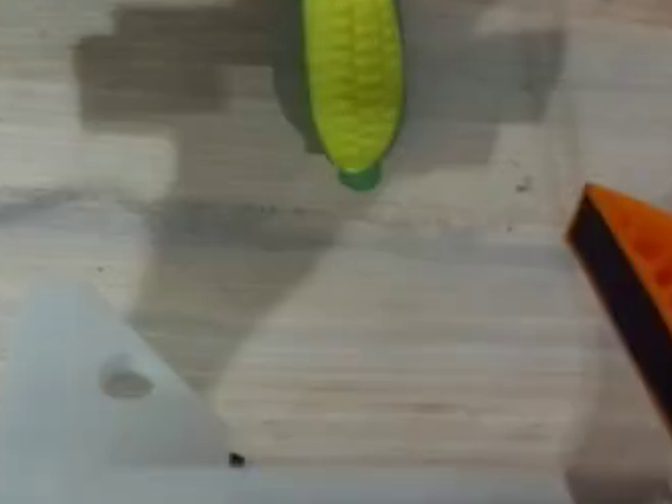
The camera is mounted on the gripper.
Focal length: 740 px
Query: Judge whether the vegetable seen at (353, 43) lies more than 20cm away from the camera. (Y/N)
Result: Y.
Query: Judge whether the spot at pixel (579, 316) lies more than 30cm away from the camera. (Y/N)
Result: Y.
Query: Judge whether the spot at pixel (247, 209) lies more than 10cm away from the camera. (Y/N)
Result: Y.
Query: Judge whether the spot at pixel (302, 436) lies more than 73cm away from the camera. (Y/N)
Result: N.
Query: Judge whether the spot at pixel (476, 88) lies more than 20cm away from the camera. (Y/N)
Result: Y.
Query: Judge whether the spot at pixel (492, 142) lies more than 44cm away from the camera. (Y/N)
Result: N.
